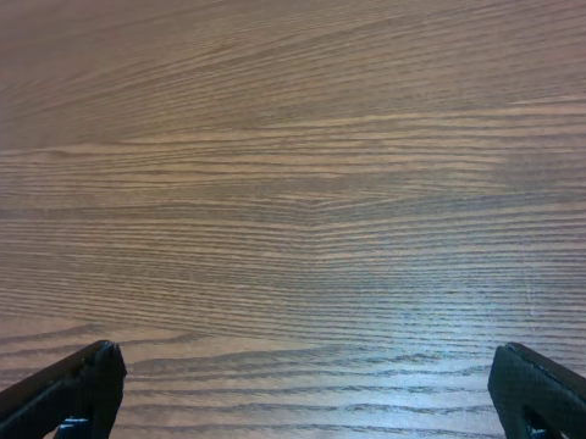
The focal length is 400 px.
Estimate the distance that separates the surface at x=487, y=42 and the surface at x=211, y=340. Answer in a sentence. They're about 28.4 centimetres apart.
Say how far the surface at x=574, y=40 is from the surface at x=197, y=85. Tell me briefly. Looks like 30.2 centimetres.
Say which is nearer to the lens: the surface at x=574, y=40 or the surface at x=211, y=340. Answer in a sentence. The surface at x=211, y=340 is nearer the lens.
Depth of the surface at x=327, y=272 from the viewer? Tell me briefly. Roughly 22.4 centimetres.
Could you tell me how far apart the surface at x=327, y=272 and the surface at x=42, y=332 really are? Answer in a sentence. My estimate is 19.3 centimetres.
